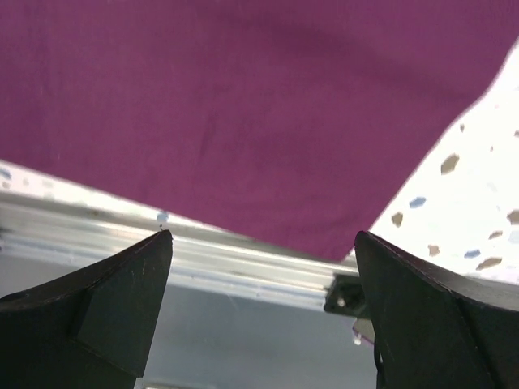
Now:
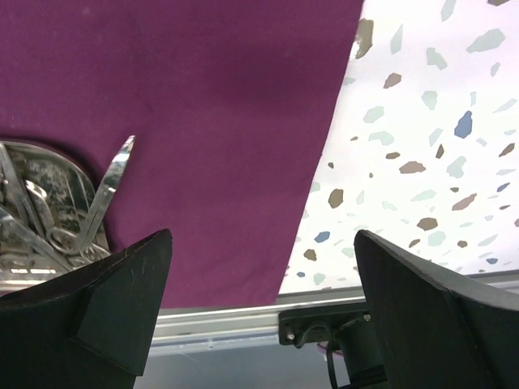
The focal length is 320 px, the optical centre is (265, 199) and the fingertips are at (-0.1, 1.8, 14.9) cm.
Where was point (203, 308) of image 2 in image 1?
[270, 249]
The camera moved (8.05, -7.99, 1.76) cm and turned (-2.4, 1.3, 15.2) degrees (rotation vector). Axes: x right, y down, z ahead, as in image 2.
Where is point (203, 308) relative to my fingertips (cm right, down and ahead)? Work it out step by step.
In image 1: (270, 249)
Lens distortion: small
Corrected for the turn = (270, 249) rotated by (2.4, -1.3, -15.2) degrees = (274, 233)
Parallax in y = 233 - 308 = -75 px
Pixels from centre = 233 - 199 = 34 px
Depth = (focal length * move down - pixels from centre * move ahead) / parallax = (320 * (-7.99) - 34 * 1.76) / (-75) = (-2556.8 - 59.84) / (-75) = -2616.64 / (-75) = 34.9 cm
Right of the camera = (x - centre x) * depth / focal length = (203 - 265) * 34.9 / 320 = -6.8 cm
Down from the camera = (y - centre y) * depth / focal length = (308 - 199) * 34.9 / 320 = 11.9 cm
Offset = (right, down, depth) - fingertips = (-6.8, 11.9, 34.9) - (-0.1, 1.8, 14.9) = (-6.7, 10.1, 20.0) cm
Between the fingers? no
